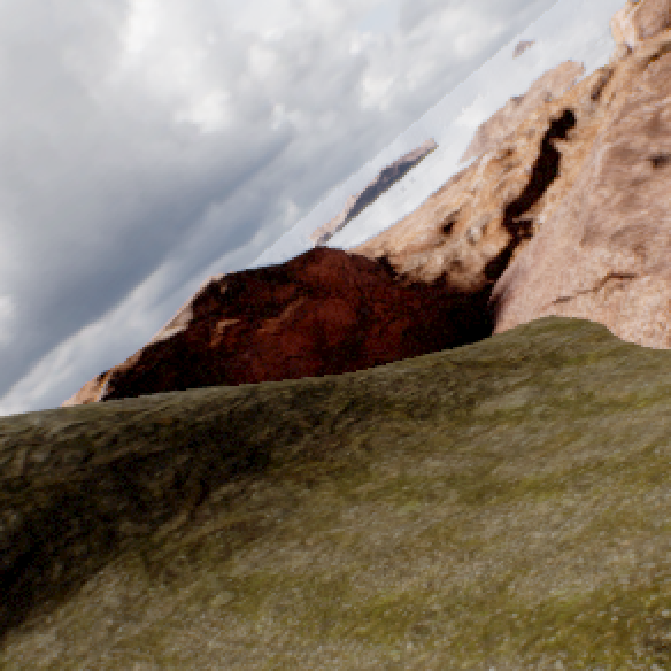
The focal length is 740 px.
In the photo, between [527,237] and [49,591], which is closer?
[49,591]

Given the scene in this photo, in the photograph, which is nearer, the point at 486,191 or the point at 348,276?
the point at 348,276

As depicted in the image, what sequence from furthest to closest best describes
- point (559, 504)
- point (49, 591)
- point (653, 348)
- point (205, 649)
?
point (653, 348) → point (49, 591) → point (205, 649) → point (559, 504)

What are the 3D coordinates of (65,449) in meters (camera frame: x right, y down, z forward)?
(-5.82, 2.55, 16.43)

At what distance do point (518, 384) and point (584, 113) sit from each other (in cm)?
4101

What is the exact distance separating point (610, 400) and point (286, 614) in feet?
22.5

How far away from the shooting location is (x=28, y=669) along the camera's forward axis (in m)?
11.1

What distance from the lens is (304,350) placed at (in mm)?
31628

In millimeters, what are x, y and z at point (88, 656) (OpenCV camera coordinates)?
(-3601, 4756, 10832)

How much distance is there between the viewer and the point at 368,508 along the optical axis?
1223cm

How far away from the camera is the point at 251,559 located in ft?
39.3

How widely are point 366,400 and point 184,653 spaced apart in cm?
835

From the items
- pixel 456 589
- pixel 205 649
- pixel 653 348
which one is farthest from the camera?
pixel 653 348

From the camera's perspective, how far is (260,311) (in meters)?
33.1

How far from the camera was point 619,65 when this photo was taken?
52208 mm

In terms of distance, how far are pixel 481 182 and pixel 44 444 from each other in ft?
137

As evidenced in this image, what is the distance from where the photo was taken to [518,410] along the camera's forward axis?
47.6ft

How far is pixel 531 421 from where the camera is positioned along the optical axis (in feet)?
44.3

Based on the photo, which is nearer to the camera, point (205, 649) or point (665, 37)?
point (205, 649)

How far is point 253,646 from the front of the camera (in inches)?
362

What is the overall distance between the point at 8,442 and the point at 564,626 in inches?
584

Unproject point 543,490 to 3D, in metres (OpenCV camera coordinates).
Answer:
(2.90, 2.17, 9.85)

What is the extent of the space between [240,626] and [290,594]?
0.80 m
